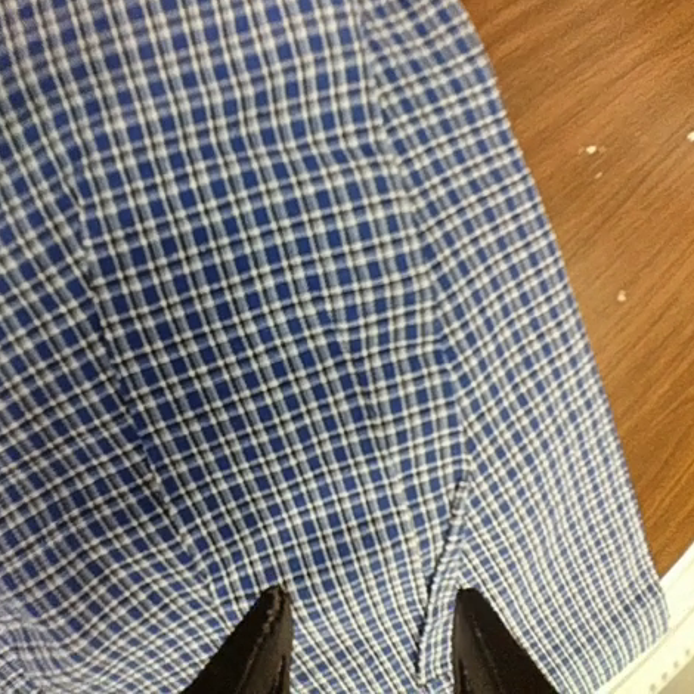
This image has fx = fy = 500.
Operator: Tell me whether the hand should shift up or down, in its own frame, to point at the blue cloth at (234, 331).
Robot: Up
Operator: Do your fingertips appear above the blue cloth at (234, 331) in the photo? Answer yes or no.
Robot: No
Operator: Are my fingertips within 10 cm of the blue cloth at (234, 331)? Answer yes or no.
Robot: Yes
